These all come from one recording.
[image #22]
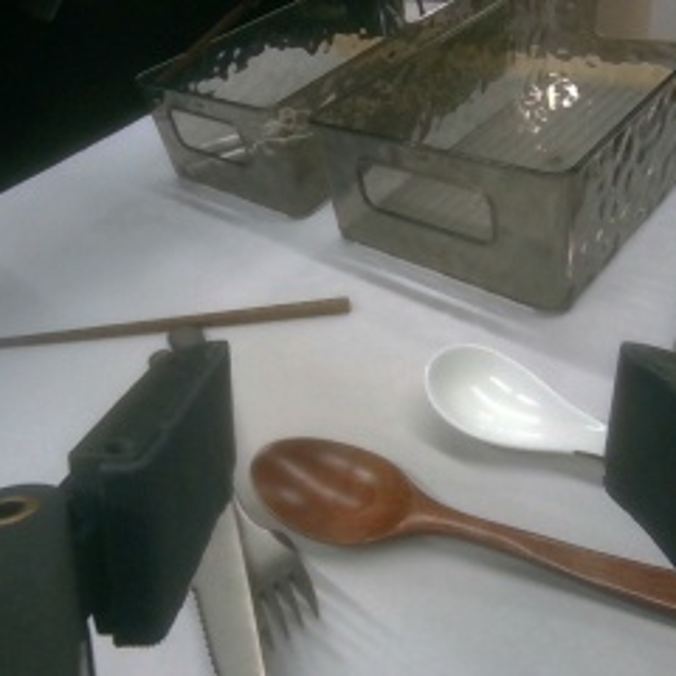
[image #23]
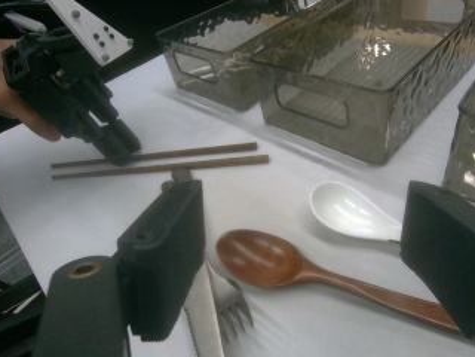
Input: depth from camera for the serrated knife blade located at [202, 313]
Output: The depth is 20.1 centimetres.
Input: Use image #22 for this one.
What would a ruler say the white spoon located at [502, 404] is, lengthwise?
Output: 7.1 centimetres end to end.
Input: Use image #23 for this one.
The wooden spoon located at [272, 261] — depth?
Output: 22.0 centimetres or so.
